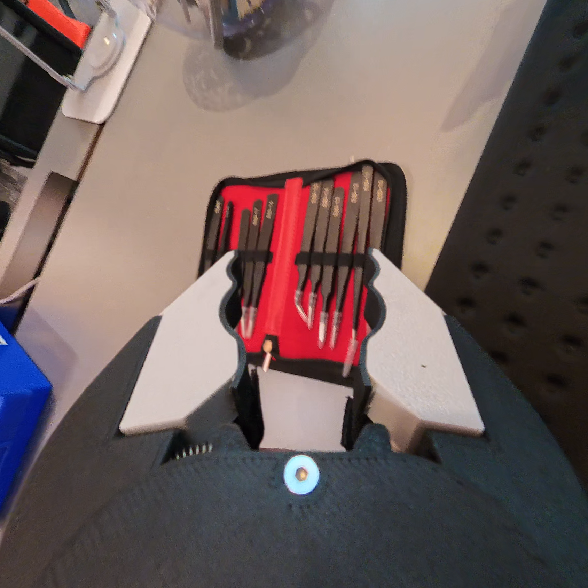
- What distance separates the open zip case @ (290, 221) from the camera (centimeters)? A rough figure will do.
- Around 23 centimeters
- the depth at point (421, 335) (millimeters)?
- Around 82 millimeters
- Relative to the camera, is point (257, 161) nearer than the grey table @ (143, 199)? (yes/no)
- Yes
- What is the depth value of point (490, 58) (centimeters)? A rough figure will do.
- Around 19 centimeters
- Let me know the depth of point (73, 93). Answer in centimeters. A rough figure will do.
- Around 47 centimeters
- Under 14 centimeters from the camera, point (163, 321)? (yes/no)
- Yes
